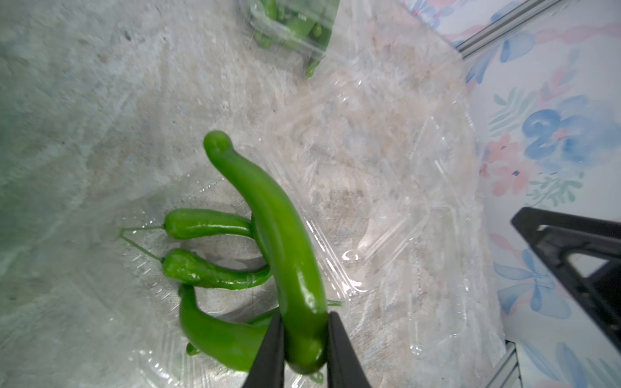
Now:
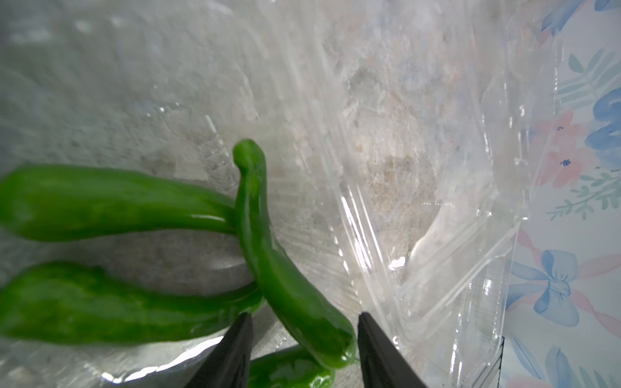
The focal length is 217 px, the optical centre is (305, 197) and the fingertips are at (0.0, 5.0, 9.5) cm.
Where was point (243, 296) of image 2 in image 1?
[259, 271]
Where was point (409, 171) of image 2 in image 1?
[363, 196]
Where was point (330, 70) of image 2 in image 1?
[295, 148]
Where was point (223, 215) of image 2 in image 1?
[246, 229]
